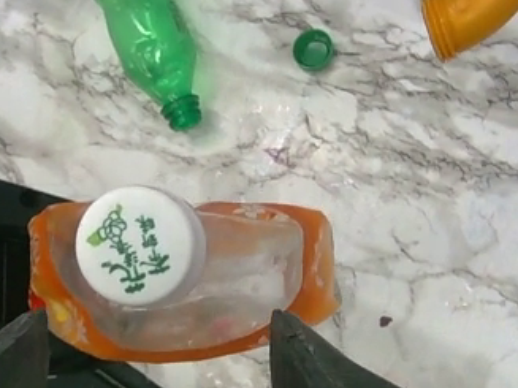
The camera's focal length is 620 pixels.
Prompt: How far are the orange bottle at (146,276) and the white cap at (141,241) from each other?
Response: 0.8cm

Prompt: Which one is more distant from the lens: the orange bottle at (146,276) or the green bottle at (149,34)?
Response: the green bottle

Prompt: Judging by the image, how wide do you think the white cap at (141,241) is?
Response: 3.1cm

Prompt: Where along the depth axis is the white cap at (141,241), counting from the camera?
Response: 14.8cm

